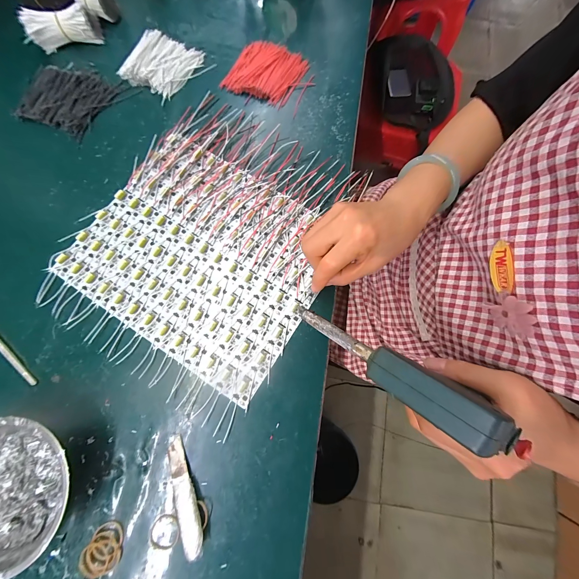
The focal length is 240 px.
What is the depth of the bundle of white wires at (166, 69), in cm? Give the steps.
Endpoints: (132, 50), (190, 78)
Physical size: about 9.6 cm
Size in pixels = sqrt((190 - 132)^2 + (78 - 50)^2) = 64 px
Depth = focal length * physical size / size in pixels = 240 * 9.6 / 64 = 36.0 cm
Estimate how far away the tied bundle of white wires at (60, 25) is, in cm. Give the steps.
Endpoints: (25, 33), (98, 19)
Physical size: about 10.8 cm
Size in pixels = sqrt((98 - 25)^2 + (33 - 19)^2) = 74 px
Depth = focal length * physical size / size in pixels = 240 * 10.8 / 74 = 35.0 cm
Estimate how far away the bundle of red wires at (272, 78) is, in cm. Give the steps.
Endpoints: (236, 60), (313, 85)
Physical size: about 12.0 cm
Size in pixels = sqrt((313 - 236)^2 + (85 - 60)^2) = 81 px
Depth = focal length * physical size / size in pixels = 240 * 12.0 / 81 = 35.6 cm
